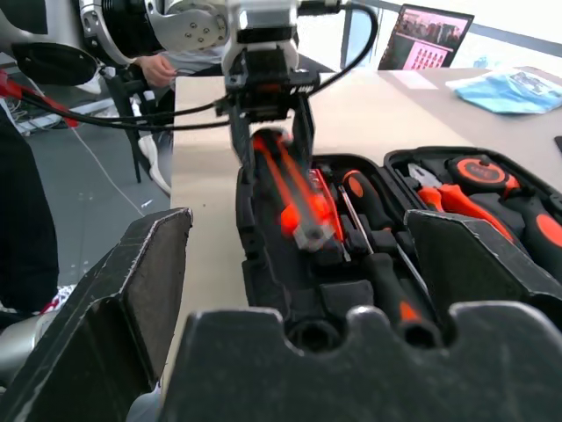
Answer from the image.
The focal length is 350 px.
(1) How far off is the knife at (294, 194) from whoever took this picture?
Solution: 22.1 centimetres
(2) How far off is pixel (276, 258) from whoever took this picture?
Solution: 25.8 centimetres
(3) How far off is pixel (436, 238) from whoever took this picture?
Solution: 8.6 centimetres
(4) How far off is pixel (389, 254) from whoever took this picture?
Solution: 26.6 centimetres
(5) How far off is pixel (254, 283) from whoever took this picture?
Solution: 22.7 centimetres
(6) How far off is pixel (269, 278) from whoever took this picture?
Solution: 23.1 centimetres
